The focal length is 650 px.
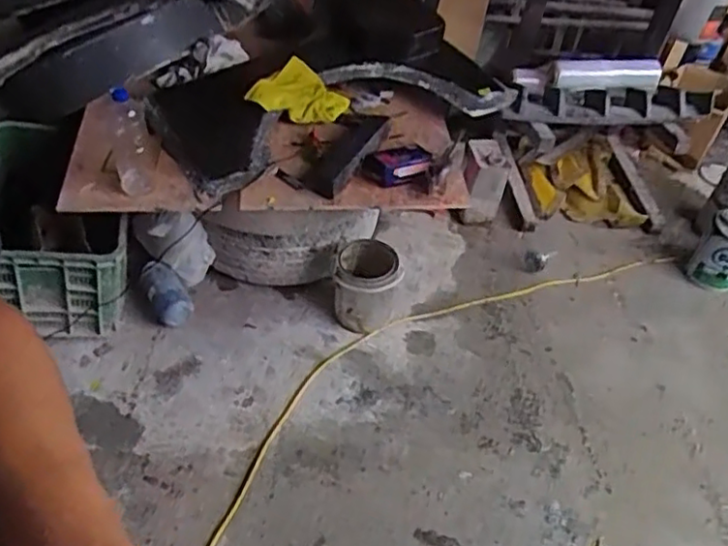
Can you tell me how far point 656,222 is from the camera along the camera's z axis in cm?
224.1

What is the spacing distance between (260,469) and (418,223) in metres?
1.011

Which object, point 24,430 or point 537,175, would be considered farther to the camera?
point 537,175

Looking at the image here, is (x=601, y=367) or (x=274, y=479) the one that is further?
(x=601, y=367)

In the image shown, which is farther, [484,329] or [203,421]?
[484,329]

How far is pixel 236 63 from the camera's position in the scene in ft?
6.253

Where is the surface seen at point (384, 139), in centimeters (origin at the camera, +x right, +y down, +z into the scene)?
(5.7, -36.6, 179.7)

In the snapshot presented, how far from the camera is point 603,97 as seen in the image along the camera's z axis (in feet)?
7.417

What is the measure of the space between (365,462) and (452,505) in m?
0.227

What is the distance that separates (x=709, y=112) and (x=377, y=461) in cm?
157.6

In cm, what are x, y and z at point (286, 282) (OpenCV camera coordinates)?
(-22.9, 2.7, 192.0)

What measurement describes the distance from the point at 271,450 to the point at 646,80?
1588 mm

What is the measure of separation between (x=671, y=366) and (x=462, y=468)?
0.714 m

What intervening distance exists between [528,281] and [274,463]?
3.297 feet

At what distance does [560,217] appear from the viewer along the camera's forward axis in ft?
7.256

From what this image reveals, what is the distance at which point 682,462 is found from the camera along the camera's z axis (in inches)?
64.02

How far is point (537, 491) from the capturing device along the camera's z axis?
5.139 ft

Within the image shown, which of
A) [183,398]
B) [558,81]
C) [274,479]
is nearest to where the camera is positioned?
[274,479]

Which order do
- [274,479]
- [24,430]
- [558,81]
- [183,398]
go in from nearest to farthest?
[24,430]
[274,479]
[183,398]
[558,81]

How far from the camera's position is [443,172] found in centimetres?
161.2

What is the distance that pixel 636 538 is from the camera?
1.507 meters

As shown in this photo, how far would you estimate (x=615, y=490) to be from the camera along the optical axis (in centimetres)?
157.5

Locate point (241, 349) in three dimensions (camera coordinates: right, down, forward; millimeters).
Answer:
(-335, 210, 1789)
